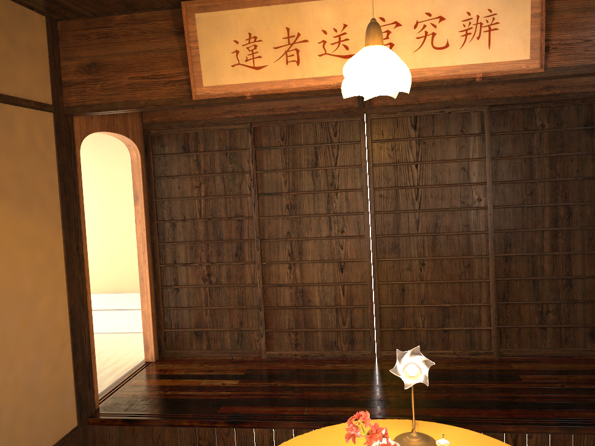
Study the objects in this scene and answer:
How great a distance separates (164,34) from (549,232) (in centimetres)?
319

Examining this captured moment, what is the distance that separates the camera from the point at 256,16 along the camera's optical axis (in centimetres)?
311

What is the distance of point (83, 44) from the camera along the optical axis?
3.39 meters

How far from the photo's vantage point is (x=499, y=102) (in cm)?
411

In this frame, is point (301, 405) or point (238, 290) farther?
point (238, 290)

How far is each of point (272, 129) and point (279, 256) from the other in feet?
3.48

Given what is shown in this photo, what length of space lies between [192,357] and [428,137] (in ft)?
9.00

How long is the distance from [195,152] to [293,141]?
33.8 inches

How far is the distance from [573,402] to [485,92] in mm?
2280

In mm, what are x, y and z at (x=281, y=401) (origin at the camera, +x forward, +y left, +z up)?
(3694, 107, -1218)

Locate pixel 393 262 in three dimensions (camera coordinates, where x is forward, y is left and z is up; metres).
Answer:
(4.37, -0.78, -0.32)

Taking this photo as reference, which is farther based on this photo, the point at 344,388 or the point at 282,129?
the point at 282,129

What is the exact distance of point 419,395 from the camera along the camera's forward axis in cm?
367

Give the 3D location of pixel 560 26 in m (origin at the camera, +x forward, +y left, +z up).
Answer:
(2.94, -1.46, 1.09)

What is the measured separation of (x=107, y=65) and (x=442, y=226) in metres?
2.73

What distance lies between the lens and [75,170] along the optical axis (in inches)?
140

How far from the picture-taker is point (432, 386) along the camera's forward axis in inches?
150

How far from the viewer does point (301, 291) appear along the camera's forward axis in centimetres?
451

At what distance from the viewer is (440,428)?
8.65 ft

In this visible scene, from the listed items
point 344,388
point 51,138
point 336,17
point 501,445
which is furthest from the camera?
point 344,388

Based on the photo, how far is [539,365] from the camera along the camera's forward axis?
13.4ft

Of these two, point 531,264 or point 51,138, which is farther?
point 531,264

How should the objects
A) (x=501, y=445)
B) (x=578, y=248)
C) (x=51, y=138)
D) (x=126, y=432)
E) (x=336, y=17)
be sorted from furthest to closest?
1. (x=578, y=248)
2. (x=126, y=432)
3. (x=51, y=138)
4. (x=336, y=17)
5. (x=501, y=445)
